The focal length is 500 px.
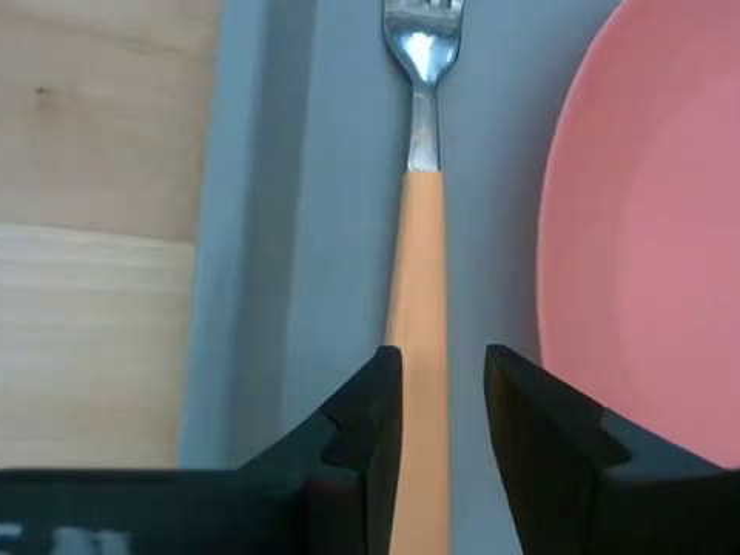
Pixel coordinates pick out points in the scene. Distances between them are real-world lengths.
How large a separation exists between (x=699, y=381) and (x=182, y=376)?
165 millimetres

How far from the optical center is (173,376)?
12.4 centimetres

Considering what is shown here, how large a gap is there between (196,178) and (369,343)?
0.203 feet

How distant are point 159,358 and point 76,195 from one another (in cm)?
4.3

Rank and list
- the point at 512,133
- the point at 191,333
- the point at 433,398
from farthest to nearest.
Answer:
the point at 512,133 → the point at 433,398 → the point at 191,333

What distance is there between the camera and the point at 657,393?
16.0 cm

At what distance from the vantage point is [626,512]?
1.91 inches

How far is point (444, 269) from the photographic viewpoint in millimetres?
136

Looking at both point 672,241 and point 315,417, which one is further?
point 672,241

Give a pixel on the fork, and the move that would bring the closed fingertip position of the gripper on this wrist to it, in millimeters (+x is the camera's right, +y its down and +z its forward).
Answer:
(420, 232), offset (-1, -32, 25)

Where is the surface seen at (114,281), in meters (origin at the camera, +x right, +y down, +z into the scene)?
(-0.061, 0.001, 0.121)

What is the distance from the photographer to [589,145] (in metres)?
0.148

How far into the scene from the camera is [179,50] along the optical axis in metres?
0.128

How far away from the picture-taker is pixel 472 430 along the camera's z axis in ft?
0.472

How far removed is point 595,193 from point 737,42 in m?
0.087

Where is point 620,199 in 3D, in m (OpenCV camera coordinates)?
(0.082, -0.025, 0.159)

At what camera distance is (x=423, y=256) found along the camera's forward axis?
0.133 metres

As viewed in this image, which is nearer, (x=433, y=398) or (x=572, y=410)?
(x=572, y=410)
